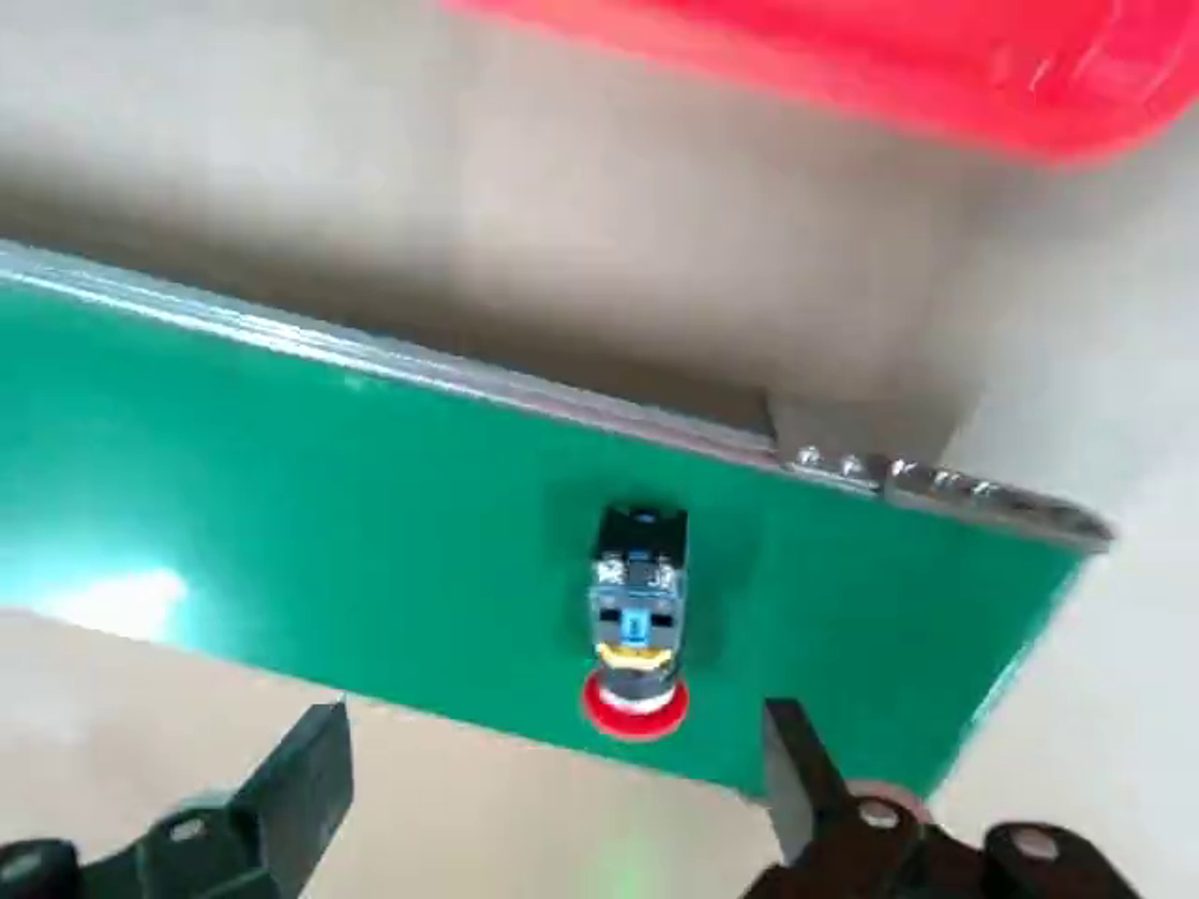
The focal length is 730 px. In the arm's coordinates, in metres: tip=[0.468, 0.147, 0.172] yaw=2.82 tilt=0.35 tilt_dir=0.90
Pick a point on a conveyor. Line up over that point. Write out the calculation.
Conveyor: pixel (377, 544)
Going straight down, the gripper lands at: (613, 485)
Error right in the picture ≈ -0.087 m
Error up in the picture ≈ -0.029 m
Picture right, in the arm's axes = (cos(yaw), sin(yaw)) = (cos(2.82), sin(2.82)) = (-0.949, 0.316)
Picture up, in the arm's axes = (-sin(yaw), cos(yaw)) = (-0.316, -0.949)
Move = error right × picture right + error up × picture up = -0.087 × (-0.949, 0.316) + (-0.029) × (-0.316, -0.949) = (0.092, 0.000) m
Goal = tip + move = (0.468, 0.147) + (0.092, 0.000) = (0.560, 0.147) m
Length of the move = √(0.092² + 0.000²) = 0.092 m
Lined up to begin with (within 0.02 m)? 0.092 ≥ 0.02, so no
